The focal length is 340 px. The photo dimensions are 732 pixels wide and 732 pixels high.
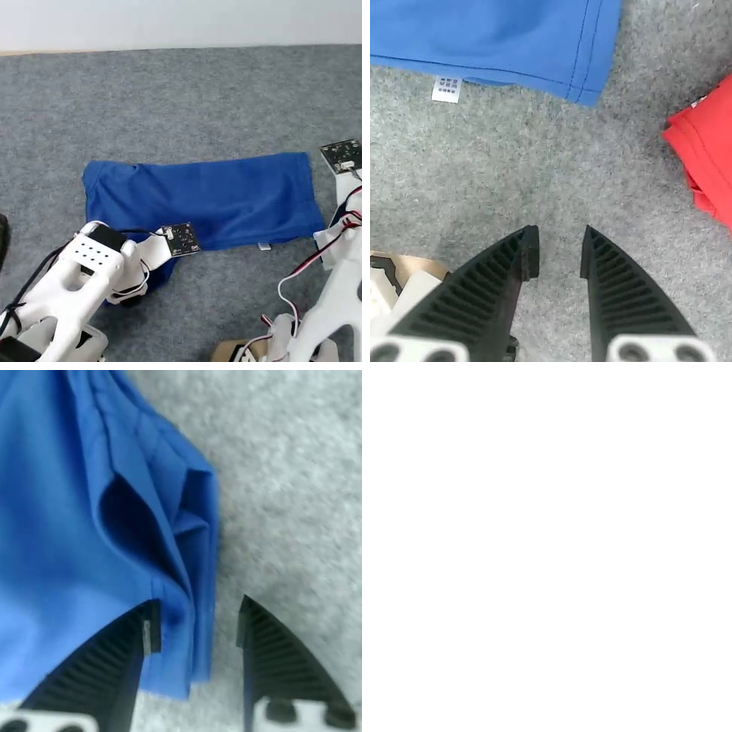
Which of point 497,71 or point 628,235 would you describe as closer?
point 497,71

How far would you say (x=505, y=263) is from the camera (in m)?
0.112

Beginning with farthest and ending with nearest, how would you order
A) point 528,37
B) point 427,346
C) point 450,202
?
point 450,202 > point 528,37 > point 427,346

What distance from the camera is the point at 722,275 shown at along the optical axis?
25.7cm

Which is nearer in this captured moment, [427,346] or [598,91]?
[427,346]

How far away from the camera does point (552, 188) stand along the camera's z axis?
22.5cm

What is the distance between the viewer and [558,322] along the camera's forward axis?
25.1cm

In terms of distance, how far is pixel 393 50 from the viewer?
18.6cm

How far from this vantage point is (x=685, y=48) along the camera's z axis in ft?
0.667

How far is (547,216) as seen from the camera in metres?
0.231

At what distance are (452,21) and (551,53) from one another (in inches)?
2.17

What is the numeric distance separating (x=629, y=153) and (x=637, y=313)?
0.481ft

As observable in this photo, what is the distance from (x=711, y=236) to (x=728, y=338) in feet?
0.318

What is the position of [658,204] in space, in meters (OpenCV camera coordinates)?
(0.075, 0.017, 0.234)

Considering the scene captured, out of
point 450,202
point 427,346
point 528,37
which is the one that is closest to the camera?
point 427,346

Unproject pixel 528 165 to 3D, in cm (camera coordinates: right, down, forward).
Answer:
(-1.5, -1.0, 22.0)

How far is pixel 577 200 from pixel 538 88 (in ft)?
0.255

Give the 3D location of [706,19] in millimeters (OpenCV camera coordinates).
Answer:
(92, -95, 199)

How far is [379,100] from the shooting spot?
20.3 cm

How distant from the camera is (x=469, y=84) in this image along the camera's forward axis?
20.3 cm

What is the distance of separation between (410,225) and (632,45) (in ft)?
0.591

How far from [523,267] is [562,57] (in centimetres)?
12.5

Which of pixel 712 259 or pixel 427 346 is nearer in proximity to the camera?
pixel 427 346
